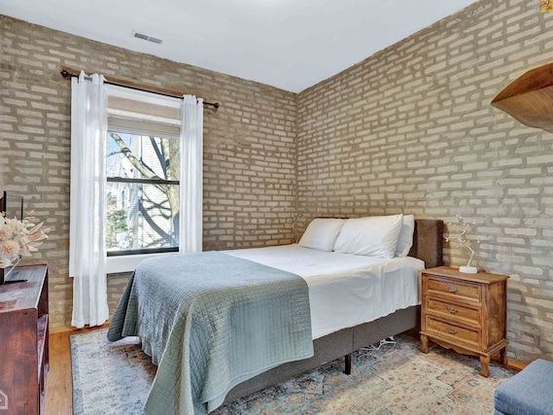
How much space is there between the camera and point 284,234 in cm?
453

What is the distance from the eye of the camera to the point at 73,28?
3.11 metres

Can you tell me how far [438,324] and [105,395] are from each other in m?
2.43

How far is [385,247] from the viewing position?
278 cm

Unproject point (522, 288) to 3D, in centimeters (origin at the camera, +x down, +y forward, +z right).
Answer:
(61, 228, 185)

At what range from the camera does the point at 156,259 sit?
271 cm

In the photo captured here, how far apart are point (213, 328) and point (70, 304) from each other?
233cm

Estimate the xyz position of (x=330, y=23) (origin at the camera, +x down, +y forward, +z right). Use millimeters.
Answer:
(-1722, 2919, 514)

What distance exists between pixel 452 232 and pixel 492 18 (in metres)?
1.79

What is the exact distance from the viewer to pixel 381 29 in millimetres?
2995

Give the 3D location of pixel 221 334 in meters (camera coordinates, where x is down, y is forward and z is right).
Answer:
(0.65, 1.62, -0.28)

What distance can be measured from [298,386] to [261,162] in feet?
9.58

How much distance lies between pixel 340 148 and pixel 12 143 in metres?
3.37

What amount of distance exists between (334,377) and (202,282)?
1.17 m

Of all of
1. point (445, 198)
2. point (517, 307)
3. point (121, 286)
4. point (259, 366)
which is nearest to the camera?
point (259, 366)

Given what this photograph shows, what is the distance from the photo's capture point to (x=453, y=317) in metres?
2.34

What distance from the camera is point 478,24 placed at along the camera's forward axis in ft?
8.44

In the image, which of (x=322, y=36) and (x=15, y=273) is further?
(x=322, y=36)

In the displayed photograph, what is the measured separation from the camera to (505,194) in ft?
7.80

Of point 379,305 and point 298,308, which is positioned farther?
point 379,305

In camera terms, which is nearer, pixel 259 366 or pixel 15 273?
pixel 259 366

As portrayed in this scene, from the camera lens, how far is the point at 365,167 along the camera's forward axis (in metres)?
3.57

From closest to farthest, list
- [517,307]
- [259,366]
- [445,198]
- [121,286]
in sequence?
[259,366] → [517,307] → [445,198] → [121,286]
